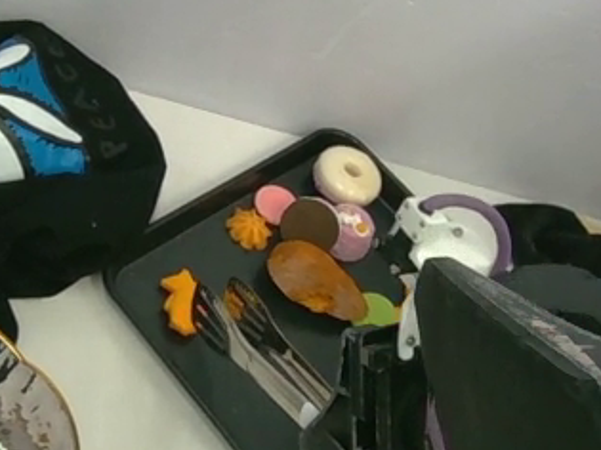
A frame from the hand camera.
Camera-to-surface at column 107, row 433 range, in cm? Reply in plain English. Approximately 61.3 cm.
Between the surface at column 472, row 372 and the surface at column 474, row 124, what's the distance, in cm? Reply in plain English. ~76.4 cm
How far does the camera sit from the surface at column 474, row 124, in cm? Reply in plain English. It's 86.6 cm away.
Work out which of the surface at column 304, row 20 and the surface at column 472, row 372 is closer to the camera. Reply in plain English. The surface at column 472, row 372 is in front.
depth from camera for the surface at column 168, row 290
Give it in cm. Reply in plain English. Maybe 69.8 cm.
